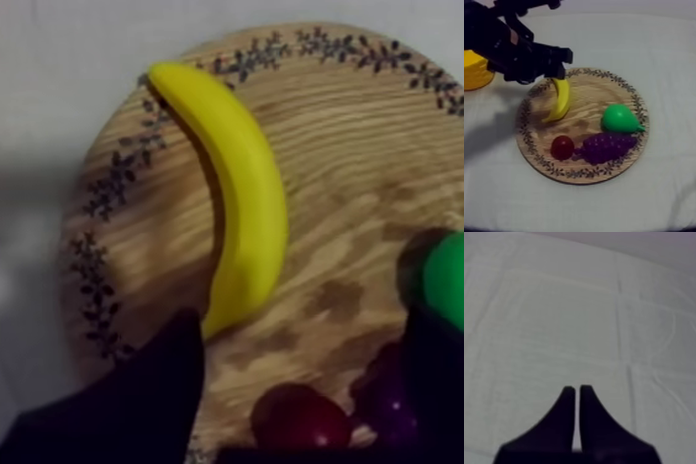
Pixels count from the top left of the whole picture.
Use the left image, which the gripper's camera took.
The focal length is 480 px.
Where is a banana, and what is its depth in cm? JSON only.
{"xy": [246, 210], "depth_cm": 24.6}
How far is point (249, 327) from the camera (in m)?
0.286
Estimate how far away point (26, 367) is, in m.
0.245
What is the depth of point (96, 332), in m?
0.251
